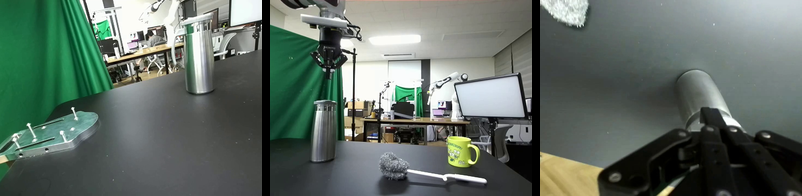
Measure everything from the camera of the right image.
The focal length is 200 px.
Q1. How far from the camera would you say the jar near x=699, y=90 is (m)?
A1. Approximately 0.367m

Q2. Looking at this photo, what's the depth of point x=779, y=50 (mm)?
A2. Approximately 469mm

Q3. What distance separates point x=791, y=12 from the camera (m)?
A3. Approximately 0.437m

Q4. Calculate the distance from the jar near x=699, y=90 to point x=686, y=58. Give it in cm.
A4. Approximately 13.1cm

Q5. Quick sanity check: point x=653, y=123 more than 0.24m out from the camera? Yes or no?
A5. Yes

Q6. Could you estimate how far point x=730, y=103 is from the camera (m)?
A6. Approximately 0.520m

